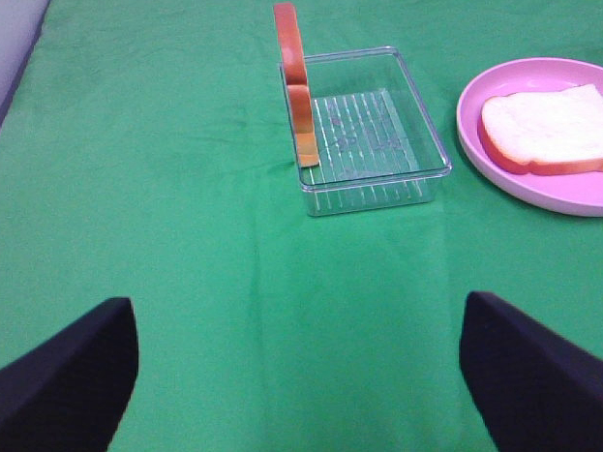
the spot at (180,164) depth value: 495 mm
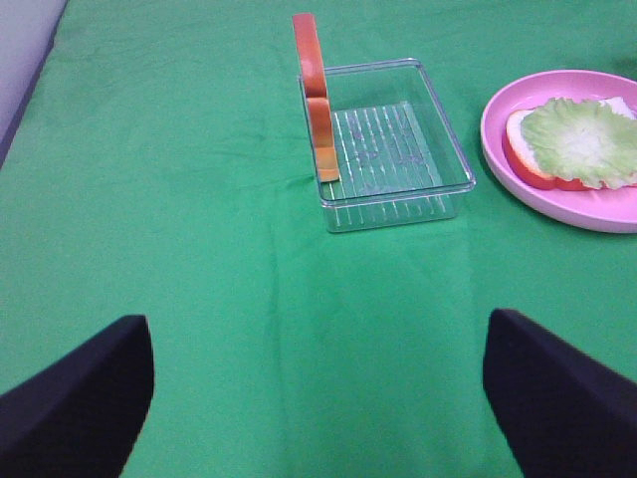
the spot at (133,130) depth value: 550 mm
